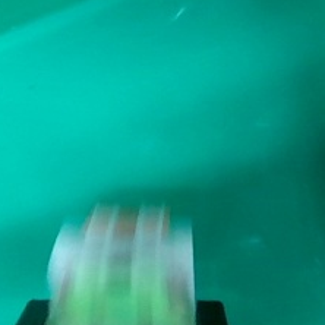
### How far would I have to move to get from the point at [63, 131] to the green-faced button at [122, 309] in a straight line (centimetres)?
About 6.3 centimetres.

### I'd like to know the distance between the point at [15, 72] and the point at [25, 40]. Use centimetres.
About 1.1 centimetres.

### what is distance of the green-faced button at [122, 309] to the camera
Use centimetres.
About 14.3 centimetres.

### How far off is the point at [15, 72] from whoever took this picture (centimetres)?
About 17.4 centimetres.

### How far is the point at [25, 40] from where the picture was taken (centimetres)?
About 16.9 centimetres.

### Camera distance of the point at [211, 268] (centimetres)?
About 19.4 centimetres.

### Which one is less deep in the scene, the point at [40, 125] or the point at [185, 262]?
The point at [185, 262].

